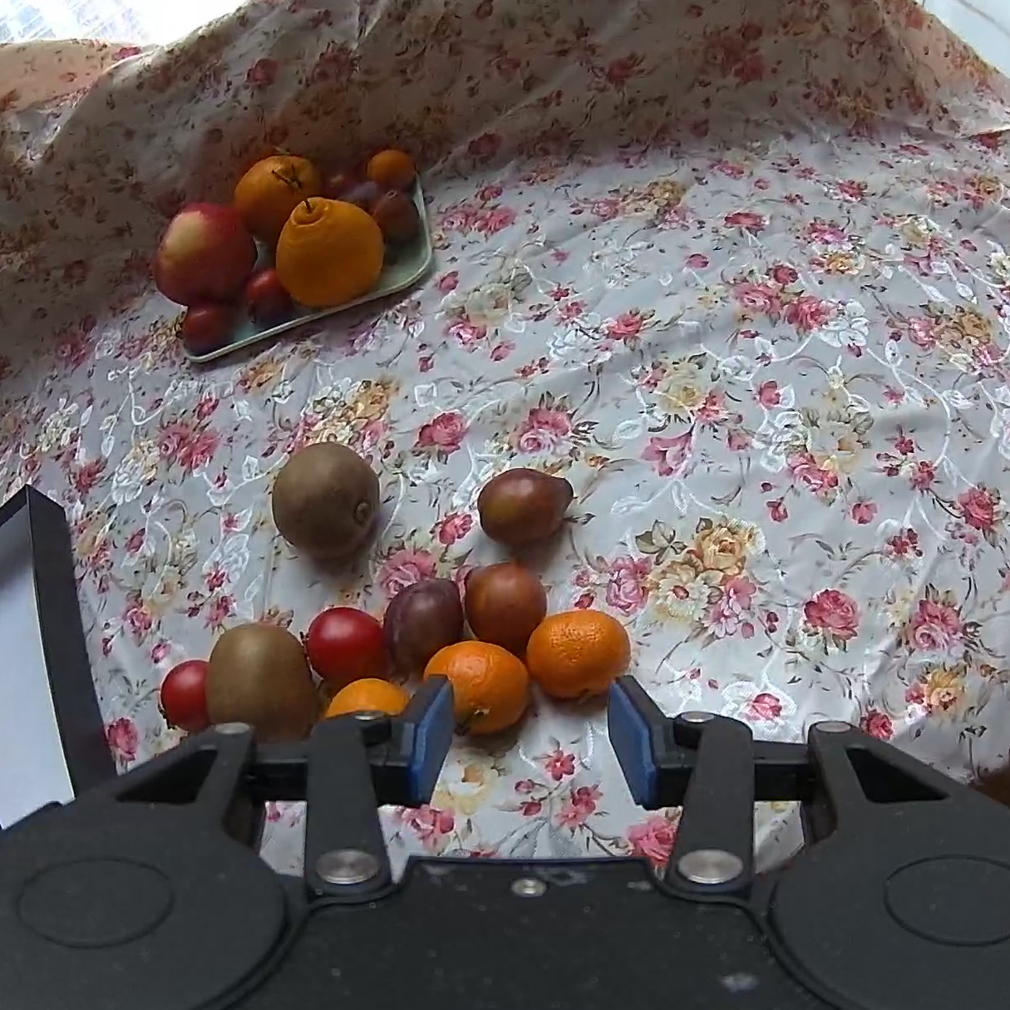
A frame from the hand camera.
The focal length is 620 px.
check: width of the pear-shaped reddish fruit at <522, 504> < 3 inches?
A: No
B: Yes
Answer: B
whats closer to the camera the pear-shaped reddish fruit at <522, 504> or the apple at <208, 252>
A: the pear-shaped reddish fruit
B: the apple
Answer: A
